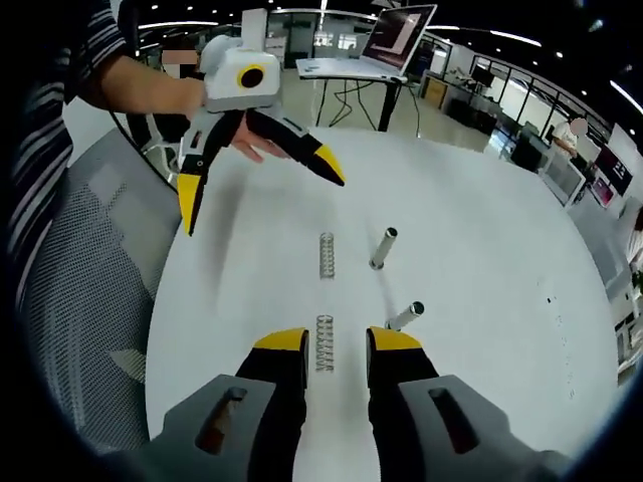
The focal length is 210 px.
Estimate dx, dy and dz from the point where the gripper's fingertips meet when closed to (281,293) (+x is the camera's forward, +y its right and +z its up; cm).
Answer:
(7.9, -5.2, 0.5)

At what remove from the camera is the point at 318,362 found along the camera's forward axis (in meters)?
0.165

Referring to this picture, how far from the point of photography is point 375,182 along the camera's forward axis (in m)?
0.339

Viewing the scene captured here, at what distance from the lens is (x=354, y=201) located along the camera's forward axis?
0.303m

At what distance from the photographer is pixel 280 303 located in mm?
198

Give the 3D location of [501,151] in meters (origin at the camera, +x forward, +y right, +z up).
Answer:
(2.954, 3.454, 1.734)

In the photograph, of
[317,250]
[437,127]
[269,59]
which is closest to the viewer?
[269,59]

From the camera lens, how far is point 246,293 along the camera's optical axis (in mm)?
200

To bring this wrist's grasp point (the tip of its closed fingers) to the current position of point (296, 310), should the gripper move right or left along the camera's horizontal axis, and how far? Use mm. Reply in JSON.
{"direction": "left", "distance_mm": 35}

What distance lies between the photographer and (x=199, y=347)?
0.511ft

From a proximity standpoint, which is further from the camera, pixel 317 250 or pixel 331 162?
pixel 317 250

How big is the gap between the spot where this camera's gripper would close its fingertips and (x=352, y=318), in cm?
7.4

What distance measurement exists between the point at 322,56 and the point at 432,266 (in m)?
5.088

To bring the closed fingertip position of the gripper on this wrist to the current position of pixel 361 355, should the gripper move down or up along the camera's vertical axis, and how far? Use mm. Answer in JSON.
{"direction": "down", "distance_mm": 46}

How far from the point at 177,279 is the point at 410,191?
364 mm

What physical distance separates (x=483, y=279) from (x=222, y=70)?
15.20 inches

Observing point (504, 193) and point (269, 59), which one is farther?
point (504, 193)

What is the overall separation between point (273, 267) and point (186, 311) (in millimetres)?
111

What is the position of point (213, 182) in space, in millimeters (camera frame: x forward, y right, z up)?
(310, -194, 92)

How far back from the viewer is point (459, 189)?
0.366 m

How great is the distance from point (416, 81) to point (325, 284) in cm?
567.3

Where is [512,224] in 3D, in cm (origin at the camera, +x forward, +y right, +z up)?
(32.3, 38.5, 2.7)

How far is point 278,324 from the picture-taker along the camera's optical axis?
0.184 m

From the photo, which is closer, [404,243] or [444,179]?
[404,243]

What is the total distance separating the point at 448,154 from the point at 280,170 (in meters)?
0.432

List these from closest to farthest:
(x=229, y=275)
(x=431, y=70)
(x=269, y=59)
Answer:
(x=269, y=59), (x=229, y=275), (x=431, y=70)

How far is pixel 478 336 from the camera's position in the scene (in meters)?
0.182
